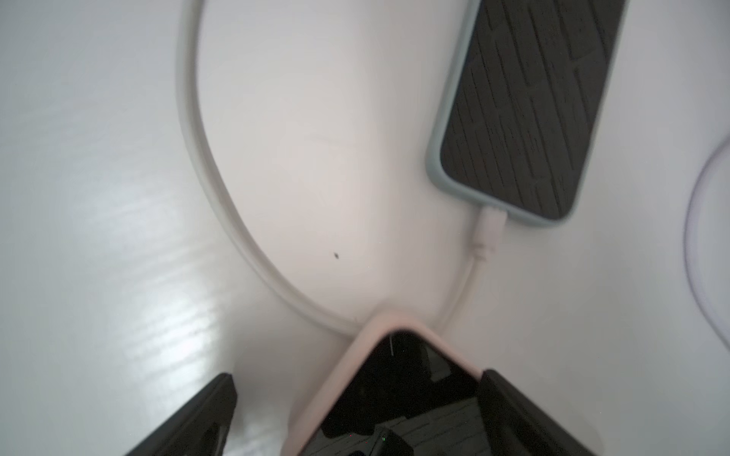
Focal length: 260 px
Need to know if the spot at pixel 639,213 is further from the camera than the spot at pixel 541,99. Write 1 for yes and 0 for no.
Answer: 1
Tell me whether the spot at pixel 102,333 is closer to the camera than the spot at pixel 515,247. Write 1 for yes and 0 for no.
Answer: 1
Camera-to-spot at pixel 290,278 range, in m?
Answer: 0.10 meters
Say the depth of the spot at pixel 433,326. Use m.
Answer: 0.11 meters
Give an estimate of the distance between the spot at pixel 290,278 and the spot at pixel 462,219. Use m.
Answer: 0.08 meters
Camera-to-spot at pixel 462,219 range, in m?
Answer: 0.12 meters
